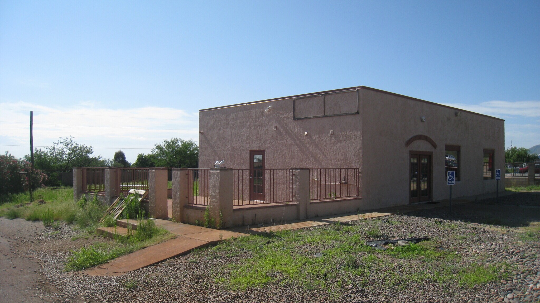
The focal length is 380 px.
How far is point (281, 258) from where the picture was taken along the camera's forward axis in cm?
666

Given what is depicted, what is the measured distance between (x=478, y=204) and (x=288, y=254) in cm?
1153

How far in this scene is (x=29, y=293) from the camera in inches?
236

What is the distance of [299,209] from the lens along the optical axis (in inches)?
431

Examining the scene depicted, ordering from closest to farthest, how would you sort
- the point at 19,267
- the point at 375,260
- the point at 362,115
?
the point at 375,260 → the point at 19,267 → the point at 362,115

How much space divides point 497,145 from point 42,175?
28851 mm

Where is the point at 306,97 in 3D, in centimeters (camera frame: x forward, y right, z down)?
(1459, 143, -210)

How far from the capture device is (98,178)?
610 inches

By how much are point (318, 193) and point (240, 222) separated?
15.8 ft

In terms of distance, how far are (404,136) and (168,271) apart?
36.3ft

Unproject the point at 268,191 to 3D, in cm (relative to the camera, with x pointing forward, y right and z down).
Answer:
(1535, -5, 163)

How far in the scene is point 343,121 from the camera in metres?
13.5

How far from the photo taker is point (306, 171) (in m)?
11.1

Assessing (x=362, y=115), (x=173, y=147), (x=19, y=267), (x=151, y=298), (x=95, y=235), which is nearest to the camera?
(x=151, y=298)

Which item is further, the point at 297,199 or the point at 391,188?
the point at 391,188

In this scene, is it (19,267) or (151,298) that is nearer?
(151,298)

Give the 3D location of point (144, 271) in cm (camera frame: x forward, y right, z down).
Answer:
(658, -219, 209)

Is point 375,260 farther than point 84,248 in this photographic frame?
No

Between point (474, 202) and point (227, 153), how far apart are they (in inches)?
432

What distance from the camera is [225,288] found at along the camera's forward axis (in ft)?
18.0

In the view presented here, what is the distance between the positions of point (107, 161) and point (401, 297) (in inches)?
1685

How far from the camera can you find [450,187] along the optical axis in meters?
12.6

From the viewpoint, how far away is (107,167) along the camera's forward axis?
47.5ft
